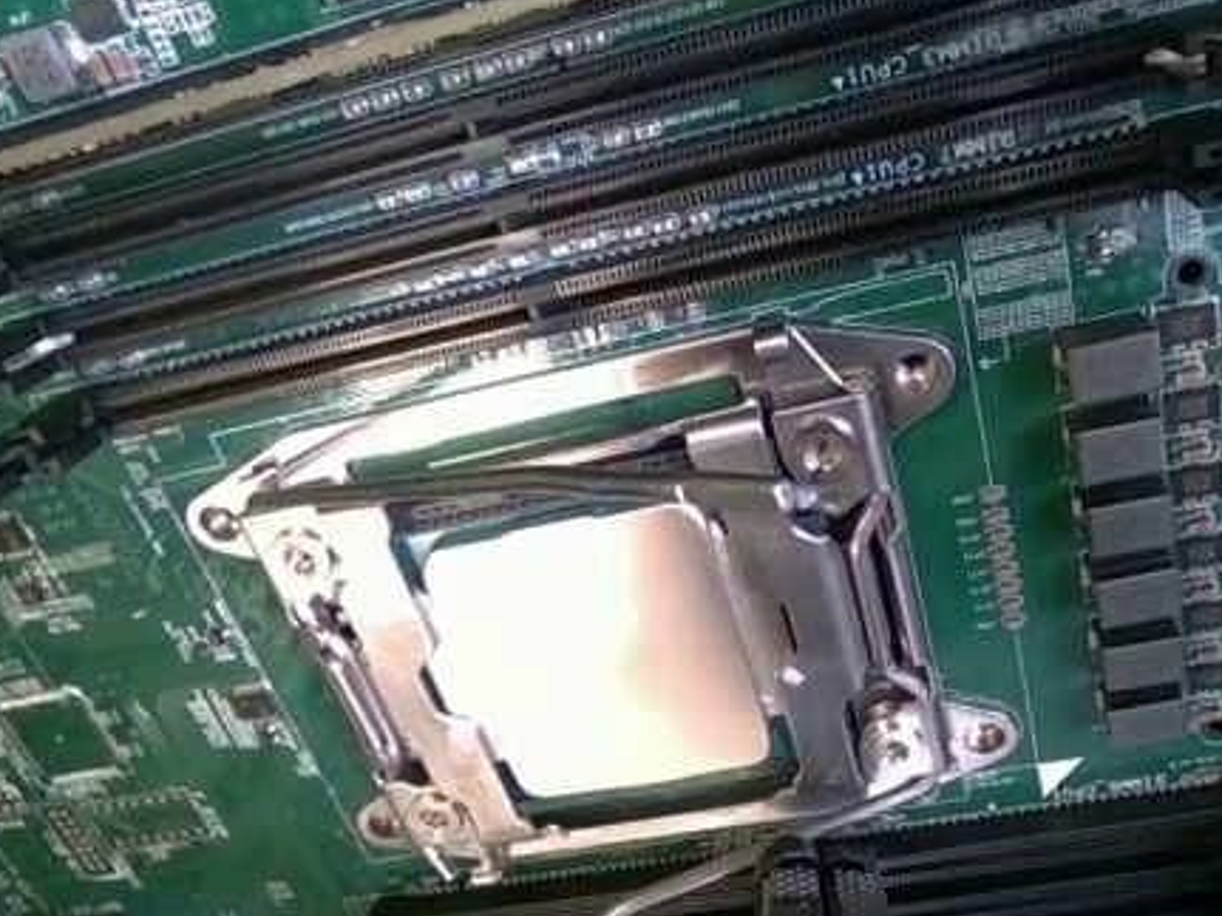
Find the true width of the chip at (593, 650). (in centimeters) Roughly 4.3cm.
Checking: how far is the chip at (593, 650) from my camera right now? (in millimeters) It's 148mm away.
